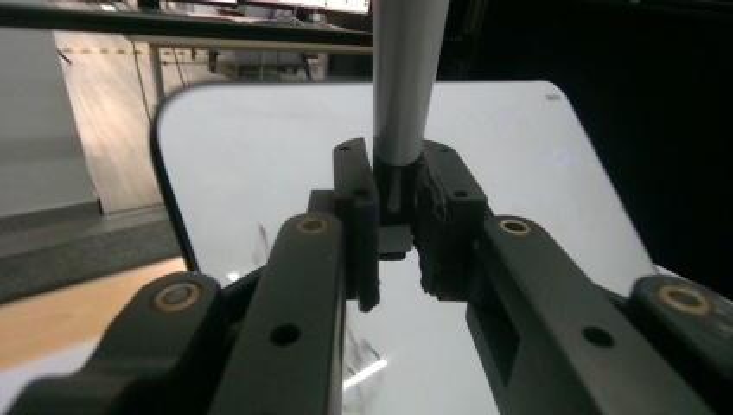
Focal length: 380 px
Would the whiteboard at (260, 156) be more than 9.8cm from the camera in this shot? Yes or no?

yes

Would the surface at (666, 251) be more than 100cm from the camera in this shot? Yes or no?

no

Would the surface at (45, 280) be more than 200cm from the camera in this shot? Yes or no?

no

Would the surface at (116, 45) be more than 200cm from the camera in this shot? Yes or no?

yes

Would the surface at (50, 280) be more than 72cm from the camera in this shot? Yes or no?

yes

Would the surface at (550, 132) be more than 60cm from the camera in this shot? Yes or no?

no

